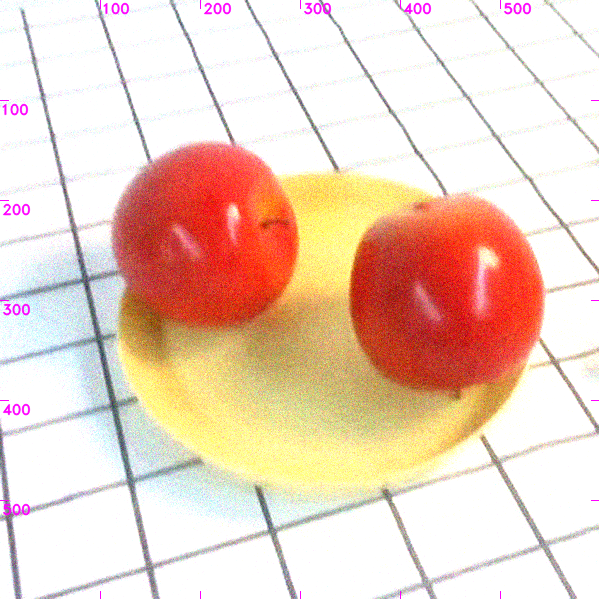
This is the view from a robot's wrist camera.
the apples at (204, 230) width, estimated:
80 mm
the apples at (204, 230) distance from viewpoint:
424 mm
